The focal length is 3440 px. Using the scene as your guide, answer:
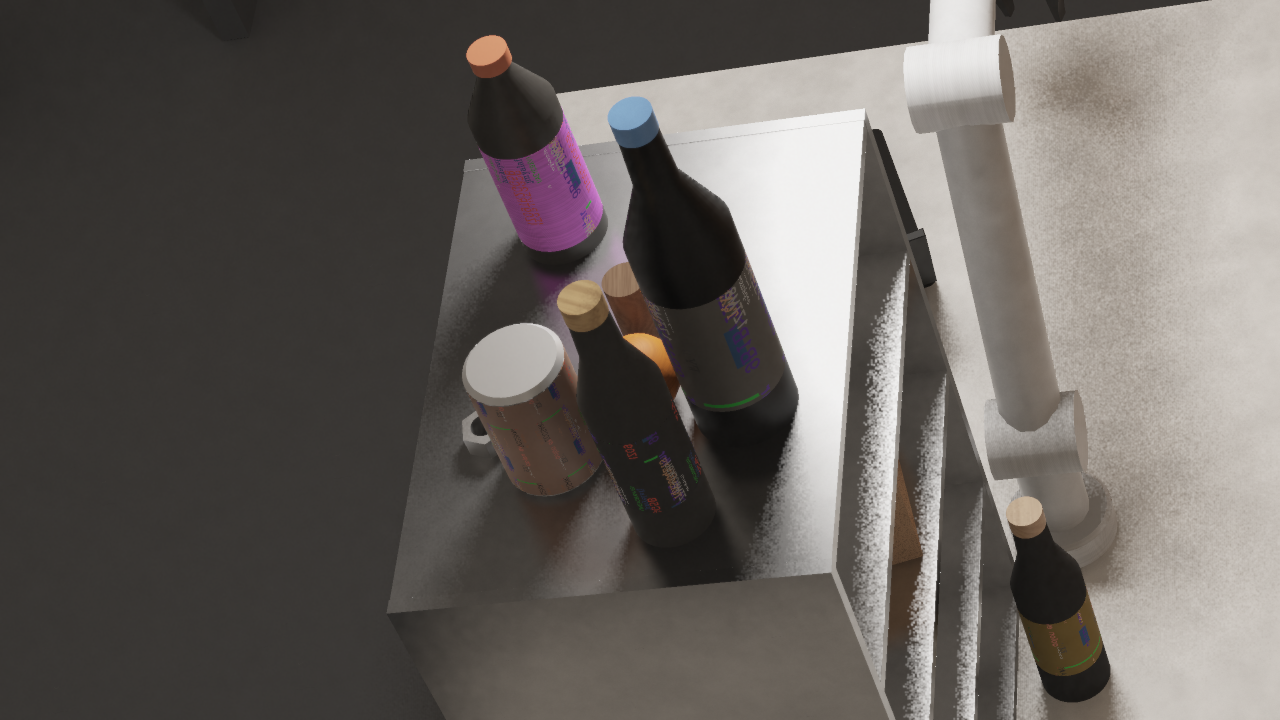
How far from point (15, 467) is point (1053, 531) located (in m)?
1.926

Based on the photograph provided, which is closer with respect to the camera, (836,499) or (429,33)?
(836,499)

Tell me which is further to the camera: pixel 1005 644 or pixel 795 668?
pixel 1005 644

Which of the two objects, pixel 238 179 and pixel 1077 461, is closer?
pixel 1077 461

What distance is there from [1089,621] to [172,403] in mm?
1933

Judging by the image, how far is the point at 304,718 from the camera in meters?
4.119

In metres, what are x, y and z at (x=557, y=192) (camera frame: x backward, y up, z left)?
(-2.526, 0.123, 0.061)

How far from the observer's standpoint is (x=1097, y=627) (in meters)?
2.900

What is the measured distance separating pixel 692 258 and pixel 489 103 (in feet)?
0.894

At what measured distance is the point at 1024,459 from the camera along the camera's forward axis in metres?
2.929

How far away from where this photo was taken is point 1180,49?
340.1 centimetres

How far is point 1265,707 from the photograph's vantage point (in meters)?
2.879

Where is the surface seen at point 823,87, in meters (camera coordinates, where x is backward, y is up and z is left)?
(-3.507, 0.278, -0.187)

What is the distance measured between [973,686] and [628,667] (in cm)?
44.9

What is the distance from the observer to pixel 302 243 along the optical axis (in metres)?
4.656

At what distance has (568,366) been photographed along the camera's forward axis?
2376 mm

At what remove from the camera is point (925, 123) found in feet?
9.078
